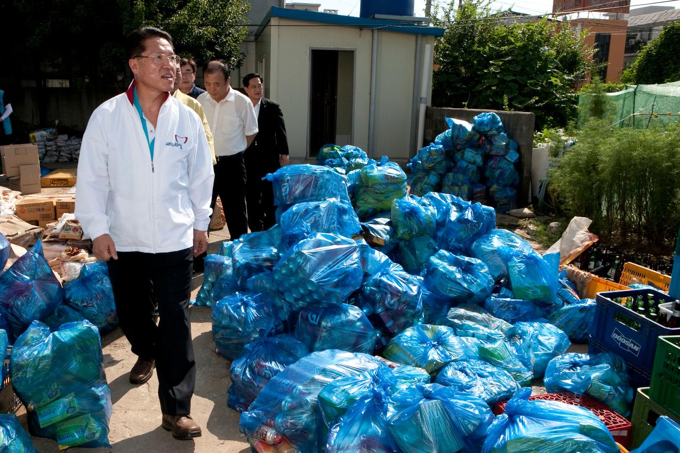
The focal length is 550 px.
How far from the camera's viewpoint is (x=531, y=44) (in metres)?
12.7

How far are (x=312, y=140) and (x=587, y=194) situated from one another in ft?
27.5

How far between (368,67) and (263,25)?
7.78 ft

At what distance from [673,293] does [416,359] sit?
1503mm

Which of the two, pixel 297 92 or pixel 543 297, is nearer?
pixel 543 297

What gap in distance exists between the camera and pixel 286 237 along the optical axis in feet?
12.1

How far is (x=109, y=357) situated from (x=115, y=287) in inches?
36.4

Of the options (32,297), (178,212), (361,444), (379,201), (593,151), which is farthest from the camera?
(593,151)

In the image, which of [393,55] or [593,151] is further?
[393,55]

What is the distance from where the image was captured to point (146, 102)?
103 inches

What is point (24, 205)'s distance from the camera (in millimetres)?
6047

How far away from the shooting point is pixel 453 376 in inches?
111

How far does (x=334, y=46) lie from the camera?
10.4 meters

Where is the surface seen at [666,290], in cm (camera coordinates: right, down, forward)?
(242, 47, 409)

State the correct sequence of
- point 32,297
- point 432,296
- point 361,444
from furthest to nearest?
point 432,296 → point 32,297 → point 361,444

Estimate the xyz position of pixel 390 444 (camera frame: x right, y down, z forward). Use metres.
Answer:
(0.20, 0.86, 2.17)

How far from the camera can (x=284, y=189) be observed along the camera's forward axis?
14.4ft

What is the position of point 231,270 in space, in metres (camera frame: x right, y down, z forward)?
(-0.79, 0.32, 4.03)

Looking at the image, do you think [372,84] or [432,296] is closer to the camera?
[432,296]

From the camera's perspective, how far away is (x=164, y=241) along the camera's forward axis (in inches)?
102

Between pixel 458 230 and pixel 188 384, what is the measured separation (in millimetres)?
2557

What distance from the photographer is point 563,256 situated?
17.0 feet

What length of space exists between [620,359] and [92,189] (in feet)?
9.48
